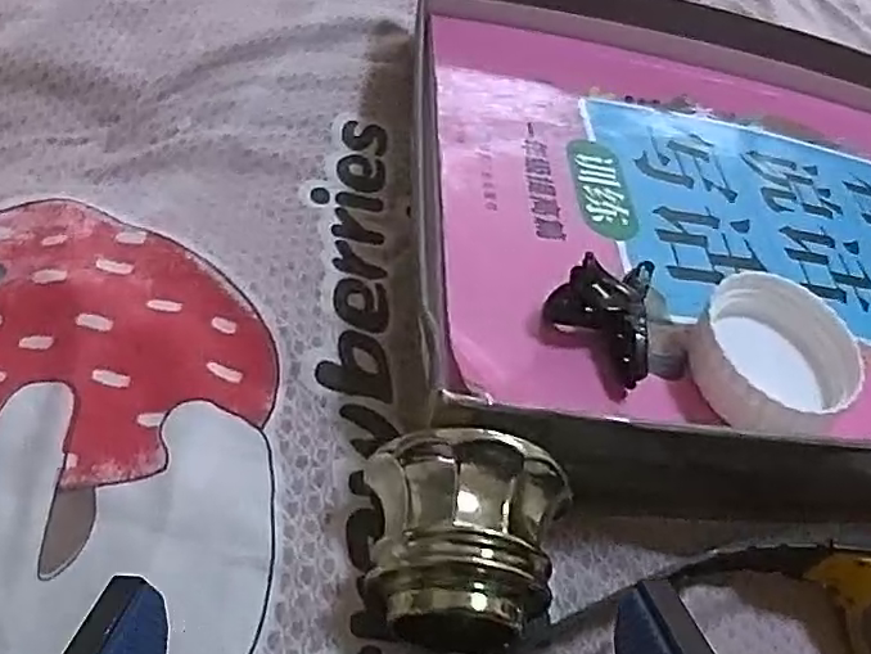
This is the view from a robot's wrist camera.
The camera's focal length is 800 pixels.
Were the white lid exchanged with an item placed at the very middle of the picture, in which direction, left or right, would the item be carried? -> right
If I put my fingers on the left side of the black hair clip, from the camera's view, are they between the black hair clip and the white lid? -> no
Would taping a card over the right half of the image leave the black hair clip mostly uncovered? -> no
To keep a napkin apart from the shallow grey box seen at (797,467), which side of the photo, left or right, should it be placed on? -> left
